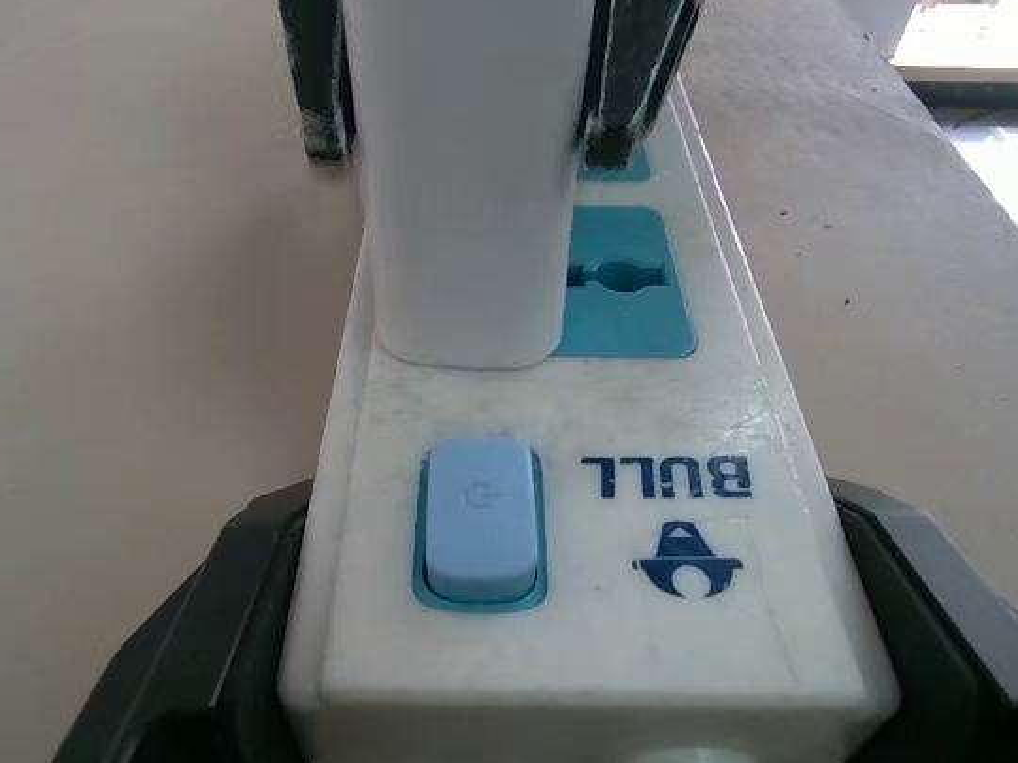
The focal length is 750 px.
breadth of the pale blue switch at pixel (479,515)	1.1 centimeters
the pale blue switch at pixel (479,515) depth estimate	7.5 centimeters
